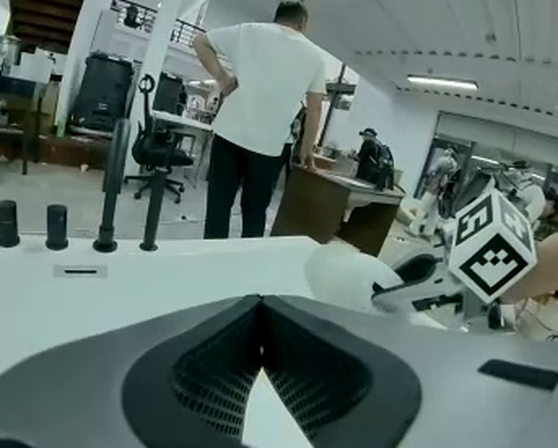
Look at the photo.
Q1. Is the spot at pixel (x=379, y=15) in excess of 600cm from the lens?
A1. nope

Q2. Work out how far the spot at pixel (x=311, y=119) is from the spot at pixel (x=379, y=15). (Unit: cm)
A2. 262.4

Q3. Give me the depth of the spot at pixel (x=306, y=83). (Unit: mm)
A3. 1070

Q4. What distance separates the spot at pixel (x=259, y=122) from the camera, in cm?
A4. 109.8

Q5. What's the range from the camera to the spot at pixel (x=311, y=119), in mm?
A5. 1190

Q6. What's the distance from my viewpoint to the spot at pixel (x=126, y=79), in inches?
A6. 86.1

